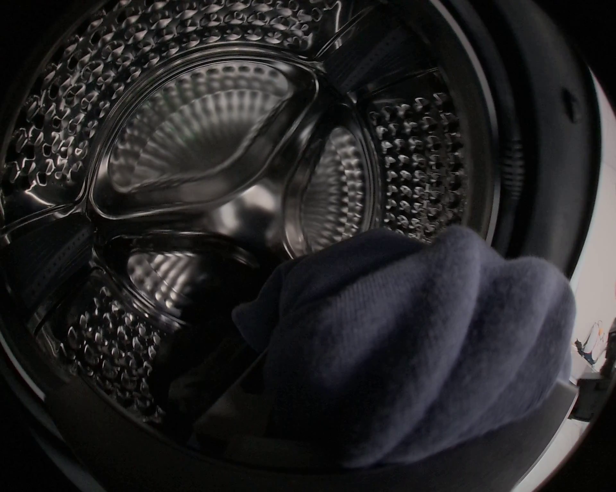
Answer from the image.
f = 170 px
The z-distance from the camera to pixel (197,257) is 208 mm.
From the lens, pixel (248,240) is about 220 mm away.
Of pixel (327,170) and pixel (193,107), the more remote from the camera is pixel (327,170).
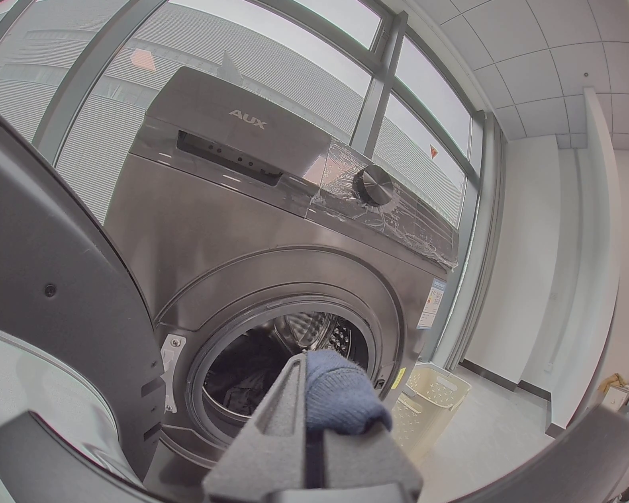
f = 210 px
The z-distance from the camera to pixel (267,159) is 208 mm.
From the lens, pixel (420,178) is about 1488 mm away.
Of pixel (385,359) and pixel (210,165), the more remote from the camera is pixel (385,359).
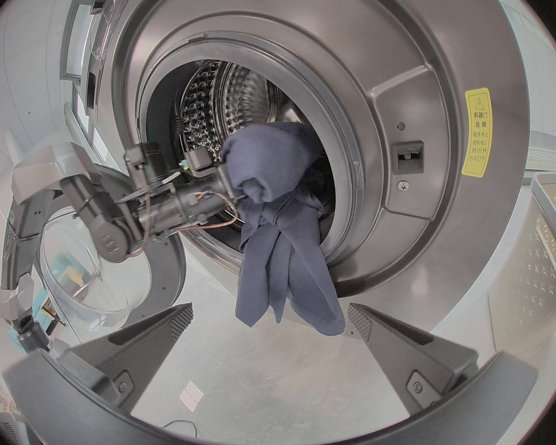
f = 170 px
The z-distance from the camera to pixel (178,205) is 180 mm.
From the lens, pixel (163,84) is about 122 mm away.
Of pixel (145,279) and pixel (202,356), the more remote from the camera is pixel (202,356).
